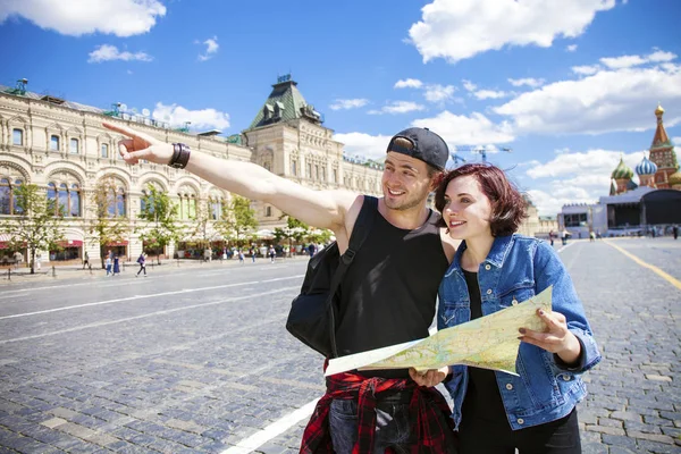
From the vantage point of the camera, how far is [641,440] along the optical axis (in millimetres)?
3545

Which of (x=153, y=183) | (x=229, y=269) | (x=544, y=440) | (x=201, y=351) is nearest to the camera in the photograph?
(x=544, y=440)

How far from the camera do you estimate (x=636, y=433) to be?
3.69 meters

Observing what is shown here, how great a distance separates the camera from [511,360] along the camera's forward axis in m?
1.62

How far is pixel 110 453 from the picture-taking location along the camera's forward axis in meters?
3.58

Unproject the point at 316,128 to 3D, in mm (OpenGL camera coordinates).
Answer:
(-3619, 14558, -63438)

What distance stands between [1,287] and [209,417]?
22215 mm

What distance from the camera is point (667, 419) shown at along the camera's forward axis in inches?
155

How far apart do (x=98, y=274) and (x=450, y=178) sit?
106 ft

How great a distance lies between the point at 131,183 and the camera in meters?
42.0

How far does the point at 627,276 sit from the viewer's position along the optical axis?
15.6m

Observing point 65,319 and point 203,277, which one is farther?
point 203,277

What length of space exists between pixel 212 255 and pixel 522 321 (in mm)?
47561

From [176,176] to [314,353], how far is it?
43678mm

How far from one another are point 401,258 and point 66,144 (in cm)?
4382

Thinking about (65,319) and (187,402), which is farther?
(65,319)

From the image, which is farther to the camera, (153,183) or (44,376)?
(153,183)

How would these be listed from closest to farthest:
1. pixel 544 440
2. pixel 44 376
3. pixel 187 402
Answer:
pixel 544 440 → pixel 187 402 → pixel 44 376

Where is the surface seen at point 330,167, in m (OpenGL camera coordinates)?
(-1.51, 9.32, -66.94)

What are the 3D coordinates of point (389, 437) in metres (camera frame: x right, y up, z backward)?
(0.23, -0.98, -1.98)

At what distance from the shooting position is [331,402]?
2098 mm

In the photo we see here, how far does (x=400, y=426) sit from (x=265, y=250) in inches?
1860

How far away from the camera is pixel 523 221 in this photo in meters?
2.17
